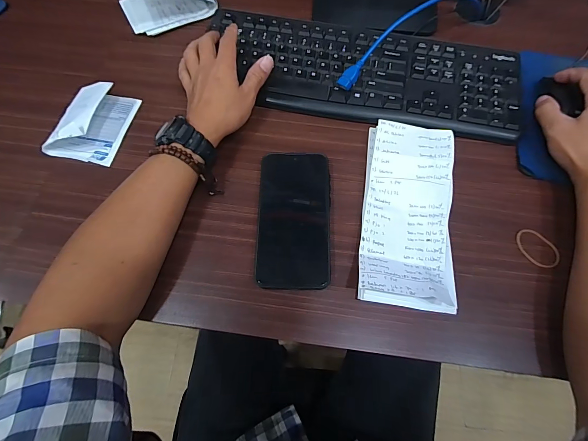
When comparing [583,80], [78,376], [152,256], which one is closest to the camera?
[78,376]

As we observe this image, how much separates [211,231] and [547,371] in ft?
1.223

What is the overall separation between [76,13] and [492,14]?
0.681 meters

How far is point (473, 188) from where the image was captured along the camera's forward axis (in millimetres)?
370

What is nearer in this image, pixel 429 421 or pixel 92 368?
pixel 92 368

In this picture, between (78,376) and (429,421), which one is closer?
(78,376)

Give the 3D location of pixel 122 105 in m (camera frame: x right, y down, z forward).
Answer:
(-0.234, -0.157, 0.420)

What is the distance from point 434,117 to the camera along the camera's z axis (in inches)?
15.33

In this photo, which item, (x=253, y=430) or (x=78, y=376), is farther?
(x=253, y=430)

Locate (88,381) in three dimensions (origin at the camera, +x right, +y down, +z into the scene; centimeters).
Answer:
(-15.6, 12.2, 23.4)

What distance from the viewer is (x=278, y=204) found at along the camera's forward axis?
35.4cm

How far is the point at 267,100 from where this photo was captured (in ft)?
1.345

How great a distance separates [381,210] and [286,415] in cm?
36.2

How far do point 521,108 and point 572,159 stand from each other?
9.0 centimetres

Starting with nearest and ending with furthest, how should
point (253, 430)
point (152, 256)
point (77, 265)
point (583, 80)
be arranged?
point (77, 265) → point (152, 256) → point (583, 80) → point (253, 430)

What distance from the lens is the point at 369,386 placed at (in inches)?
19.53

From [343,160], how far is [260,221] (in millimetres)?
131

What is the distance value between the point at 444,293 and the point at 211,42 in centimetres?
40.0

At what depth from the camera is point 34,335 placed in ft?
0.798

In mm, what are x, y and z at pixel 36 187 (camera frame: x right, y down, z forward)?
(-311, -40, 373)

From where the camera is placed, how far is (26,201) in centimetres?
37.3

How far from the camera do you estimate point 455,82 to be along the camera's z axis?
0.406m

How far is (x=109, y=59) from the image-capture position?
43.4 cm
